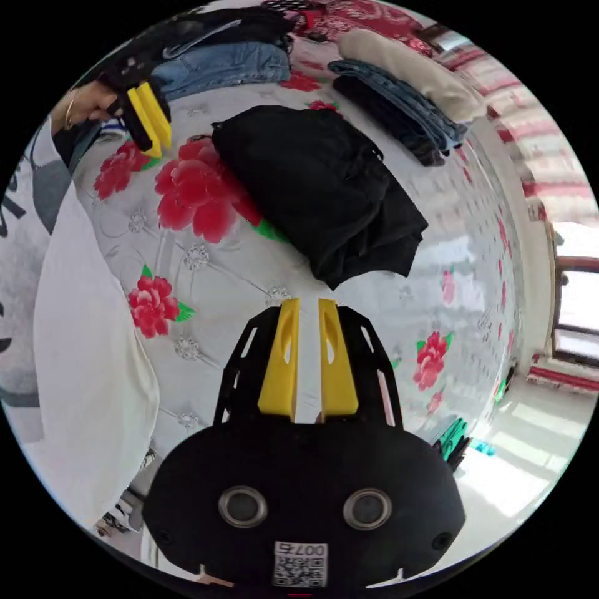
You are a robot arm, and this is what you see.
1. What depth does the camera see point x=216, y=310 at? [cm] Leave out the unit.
18.5
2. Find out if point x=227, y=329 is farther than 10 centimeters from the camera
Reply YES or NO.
YES
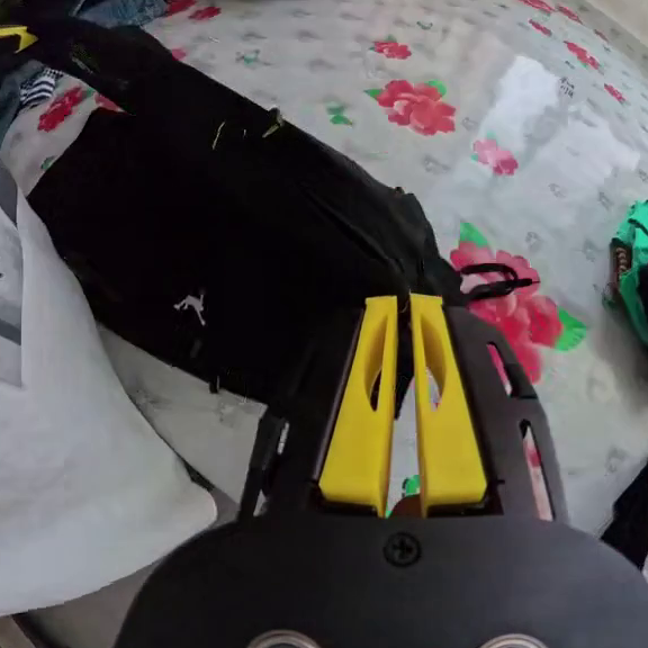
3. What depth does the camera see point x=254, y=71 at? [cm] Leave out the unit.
41.3
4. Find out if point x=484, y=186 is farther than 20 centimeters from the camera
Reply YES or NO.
YES
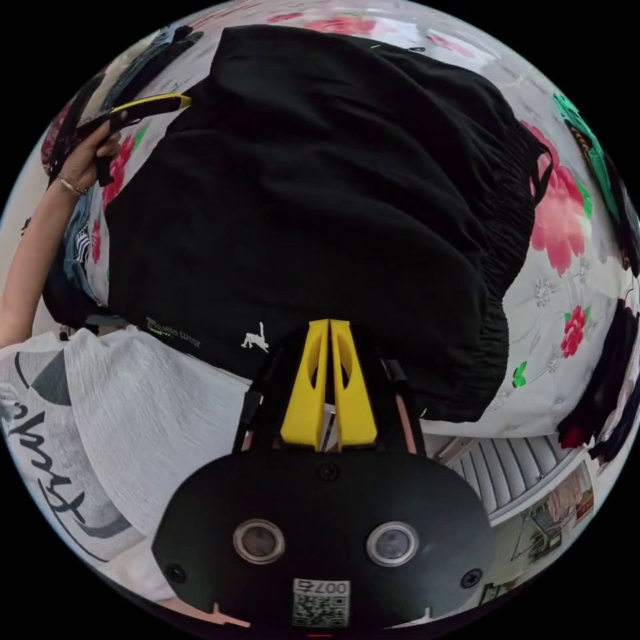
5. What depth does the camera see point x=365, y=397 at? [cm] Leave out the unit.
7.1
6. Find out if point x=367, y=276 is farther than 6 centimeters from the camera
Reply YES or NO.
YES
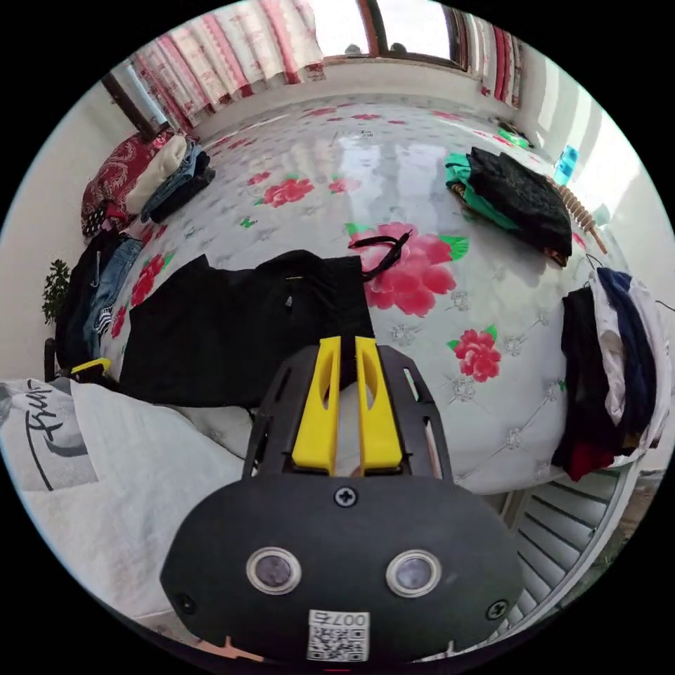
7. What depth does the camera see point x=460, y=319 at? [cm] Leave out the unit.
25.1
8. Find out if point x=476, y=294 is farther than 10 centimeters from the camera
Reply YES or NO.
YES
